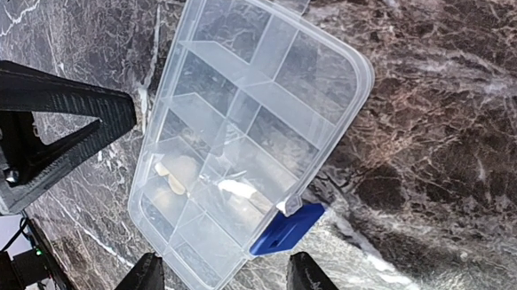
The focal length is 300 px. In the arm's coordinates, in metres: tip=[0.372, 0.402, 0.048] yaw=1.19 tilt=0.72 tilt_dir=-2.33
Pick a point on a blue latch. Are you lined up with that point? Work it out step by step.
Blue latch: pixel (284, 231)
Spot straight below the gripper: (246, 251)
Error right in the picture ≈ 0.012 m
Error up in the picture ≈ 0.010 m
Picture right, in the arm's axes = (cos(yaw), sin(yaw)) = (cos(1.19), sin(1.19)) = (0.372, 0.928)
Picture up, in the arm's axes = (-sin(yaw), cos(yaw)) = (-0.928, 0.372)
Move = error right × picture right + error up × picture up = 0.012 × (0.372, 0.928) + 0.010 × (-0.928, 0.372) = (-0.005, 0.015) m
Goal = tip + move = (0.372, 0.402) + (-0.005, 0.015) = (0.367, 0.417) m
Distance to move = √((-0.005)² + 0.015²) = 0.016 m
Lined up (within 0.02 m)? 0.016 < 0.02, so yes
